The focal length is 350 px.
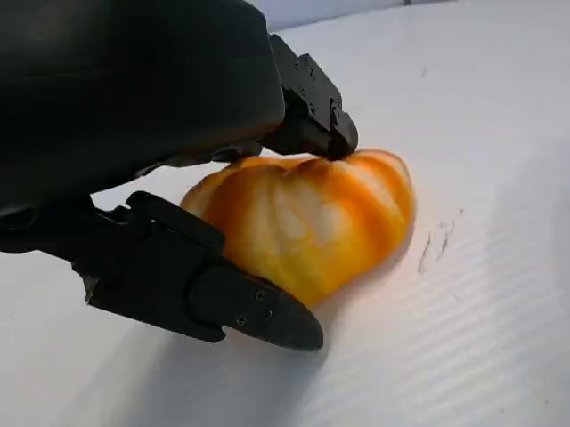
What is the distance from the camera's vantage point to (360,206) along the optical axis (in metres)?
0.14

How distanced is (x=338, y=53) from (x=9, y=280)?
0.33 metres

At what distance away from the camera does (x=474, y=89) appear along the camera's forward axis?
0.23 metres

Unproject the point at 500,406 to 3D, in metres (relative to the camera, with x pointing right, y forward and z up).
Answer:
(0.062, 0.102, -0.057)

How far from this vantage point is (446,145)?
0.646 ft

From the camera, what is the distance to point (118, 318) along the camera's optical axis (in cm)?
18.1

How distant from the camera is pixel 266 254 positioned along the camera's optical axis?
124mm

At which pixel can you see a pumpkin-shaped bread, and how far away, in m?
(311, 218), 0.132 m

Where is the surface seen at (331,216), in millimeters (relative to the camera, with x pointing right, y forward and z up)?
(16, 133, -1)

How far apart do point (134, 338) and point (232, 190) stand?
0.303 feet

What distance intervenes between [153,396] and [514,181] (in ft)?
0.61

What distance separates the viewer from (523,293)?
12.4cm

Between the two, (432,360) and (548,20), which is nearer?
(432,360)

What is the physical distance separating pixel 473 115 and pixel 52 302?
0.28m

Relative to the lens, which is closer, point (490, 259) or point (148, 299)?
point (148, 299)

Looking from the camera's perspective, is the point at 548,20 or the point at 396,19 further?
the point at 396,19

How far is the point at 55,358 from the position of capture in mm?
174

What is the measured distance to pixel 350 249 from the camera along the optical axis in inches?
5.22
